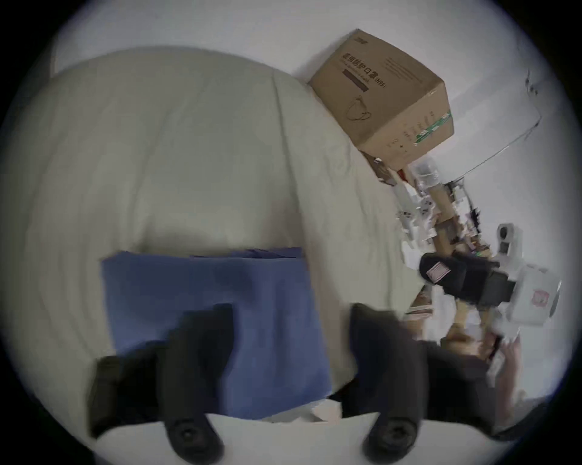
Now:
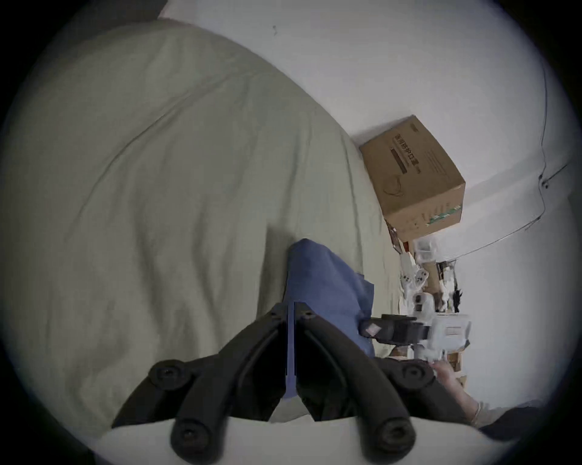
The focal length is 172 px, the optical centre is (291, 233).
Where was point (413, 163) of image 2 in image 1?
[372, 76]
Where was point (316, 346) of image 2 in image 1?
on the gripper
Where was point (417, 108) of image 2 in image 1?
[360, 22]
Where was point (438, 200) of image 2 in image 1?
[418, 110]
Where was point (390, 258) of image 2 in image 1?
[375, 196]
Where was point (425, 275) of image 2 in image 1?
[431, 204]
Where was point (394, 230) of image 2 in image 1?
[377, 160]
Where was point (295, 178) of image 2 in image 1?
[154, 161]
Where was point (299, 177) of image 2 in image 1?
[164, 155]
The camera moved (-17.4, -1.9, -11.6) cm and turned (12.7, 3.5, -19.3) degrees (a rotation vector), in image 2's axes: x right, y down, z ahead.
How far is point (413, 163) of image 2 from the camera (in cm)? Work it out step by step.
Same point in image 1: (372, 76)
Lens distortion: too large to triangulate
Depth by eye: about 75.5 cm
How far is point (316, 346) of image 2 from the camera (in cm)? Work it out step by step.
Same point in image 1: it moves with the camera, so can't triangulate
Depth by eye: about 6.5 cm
